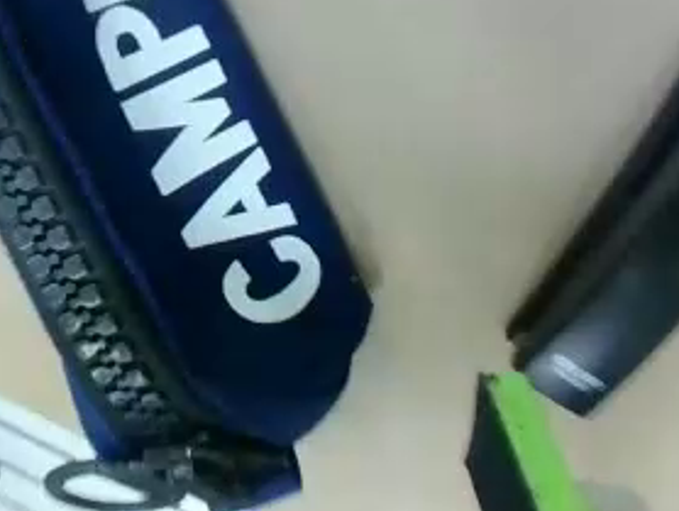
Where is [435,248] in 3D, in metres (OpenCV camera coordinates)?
(0.030, -0.002, 0.276)

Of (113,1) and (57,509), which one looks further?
(57,509)

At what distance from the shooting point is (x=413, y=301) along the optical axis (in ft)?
0.927

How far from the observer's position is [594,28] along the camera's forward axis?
0.245 meters

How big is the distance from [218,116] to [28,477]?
1.187 ft

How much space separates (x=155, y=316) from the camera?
8.12 inches

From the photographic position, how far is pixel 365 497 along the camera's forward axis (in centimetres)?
31.1

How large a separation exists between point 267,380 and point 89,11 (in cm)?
11.2

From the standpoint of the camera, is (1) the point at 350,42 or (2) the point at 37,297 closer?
(2) the point at 37,297

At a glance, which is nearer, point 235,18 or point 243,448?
point 243,448

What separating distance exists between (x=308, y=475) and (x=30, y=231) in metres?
0.159

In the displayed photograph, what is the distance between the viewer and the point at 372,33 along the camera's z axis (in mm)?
257

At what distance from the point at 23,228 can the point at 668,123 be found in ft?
0.585

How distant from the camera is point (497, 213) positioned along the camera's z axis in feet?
0.881

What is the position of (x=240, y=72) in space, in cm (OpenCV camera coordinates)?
(-2.9, -5.5, 25.7)

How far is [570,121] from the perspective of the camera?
0.838 feet

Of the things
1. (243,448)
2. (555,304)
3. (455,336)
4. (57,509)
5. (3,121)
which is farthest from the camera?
(57,509)

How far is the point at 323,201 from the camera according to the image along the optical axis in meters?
0.273

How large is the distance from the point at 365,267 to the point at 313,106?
54 mm

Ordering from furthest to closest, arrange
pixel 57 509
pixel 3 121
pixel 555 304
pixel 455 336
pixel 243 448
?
pixel 57 509
pixel 455 336
pixel 555 304
pixel 243 448
pixel 3 121

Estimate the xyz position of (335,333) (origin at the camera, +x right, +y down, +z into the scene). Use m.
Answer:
(-0.001, 0.023, 0.263)

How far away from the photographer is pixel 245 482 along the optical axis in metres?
0.228

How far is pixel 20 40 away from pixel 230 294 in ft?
0.302
